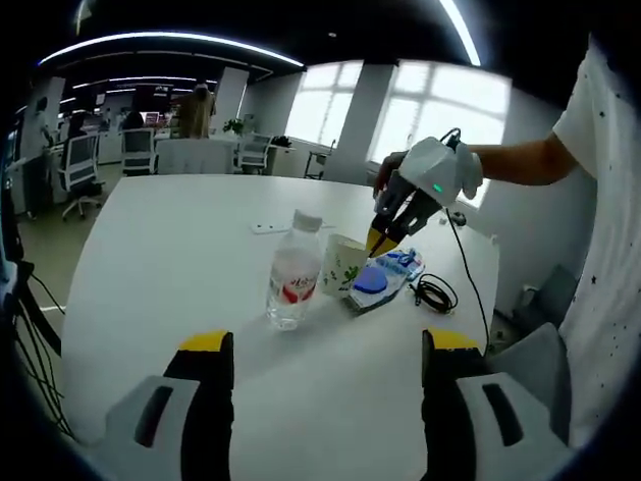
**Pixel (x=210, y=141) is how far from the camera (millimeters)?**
The camera is 959 millimeters from pixel (x=210, y=141).

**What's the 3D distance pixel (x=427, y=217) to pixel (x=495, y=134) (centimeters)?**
They're about 255.1 centimeters apart.

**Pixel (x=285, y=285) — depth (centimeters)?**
It's about 25.0 centimeters away.

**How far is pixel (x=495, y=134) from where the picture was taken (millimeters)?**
1593 millimeters.

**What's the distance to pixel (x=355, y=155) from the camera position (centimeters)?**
The camera is 306.8 centimeters from pixel (x=355, y=155).

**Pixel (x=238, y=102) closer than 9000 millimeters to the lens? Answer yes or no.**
yes

